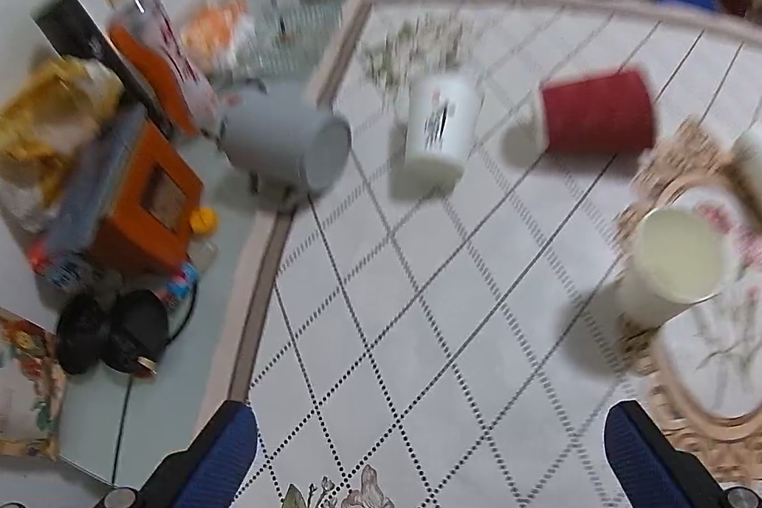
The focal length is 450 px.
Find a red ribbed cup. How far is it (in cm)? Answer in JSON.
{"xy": [595, 120], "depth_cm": 36.3}
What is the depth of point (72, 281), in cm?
39.9
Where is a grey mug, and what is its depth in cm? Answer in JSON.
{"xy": [289, 140], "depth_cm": 37.3}
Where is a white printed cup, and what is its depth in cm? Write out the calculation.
Position in the image: (440, 133)
Endpoints: (407, 120), (474, 134)
Size in pixels = sqrt((474 - 407)**2 + (134 - 120)**2) = 68 px
Physical size ~ 6.1 cm
Depth = focal length * physical size / size in pixels = 450 * 6.1 / 68 = 40.4 cm
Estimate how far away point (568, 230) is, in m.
0.39
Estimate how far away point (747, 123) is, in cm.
41.7
